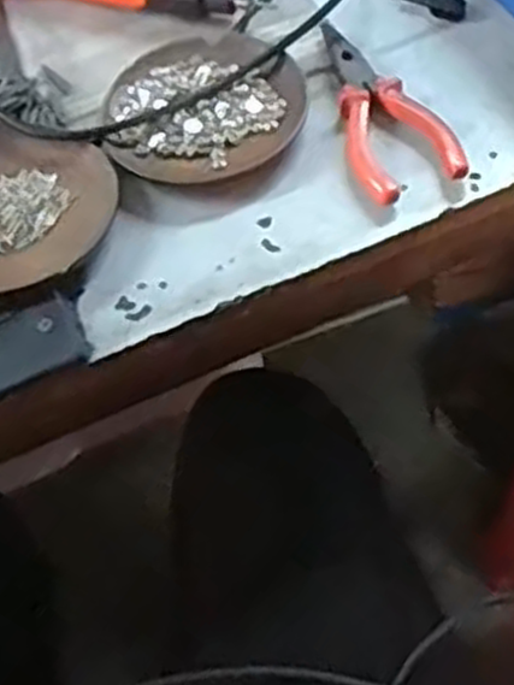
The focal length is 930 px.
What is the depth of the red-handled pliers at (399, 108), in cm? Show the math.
Edge pixels: (326, 22), (390, 205)
Actual size parallel to the image plane ≈ 11.0 cm
Apparent size = sqrt((390 - 326)^2 + (205 - 22)^2) = 194 px
Distance = focal length * actual size / apparent size = 930 * 11.0 / 194 = 52.7 cm
